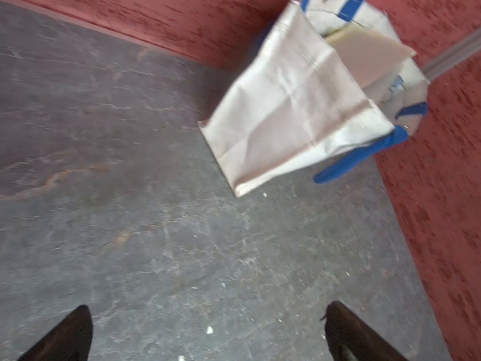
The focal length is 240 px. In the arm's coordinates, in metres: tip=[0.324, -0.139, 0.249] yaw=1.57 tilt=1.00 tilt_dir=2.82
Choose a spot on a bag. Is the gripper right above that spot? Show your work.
Bag: pixel (330, 81)
Going straight down, the gripper lands at: (121, 308)
Gap right in the picture ≈ 0.163 m
Gap up in the picture ≈ 0.217 m
Picture right, in the arm's axes = (cos(yaw), sin(yaw)) = (cos(1.57), sin(1.57)) = (0.001, 1.000)
Picture up, in the arm's axes = (-sin(yaw), cos(yaw)) = (-1.000, 0.001)
Move = gap right × picture right + gap up × picture up = 0.163 × (0.001, 1.000) + 0.217 × (-1.000, 0.001) = (-0.217, 0.163) m
Target = tip + move = (0.324, -0.139) + (-0.217, 0.163) = (0.107, 0.024) m
Distance to move = √((-0.217)² + 0.163²) = 0.271 m
Lined up (within 0.02 m)? 0.271 ≥ 0.02, so no
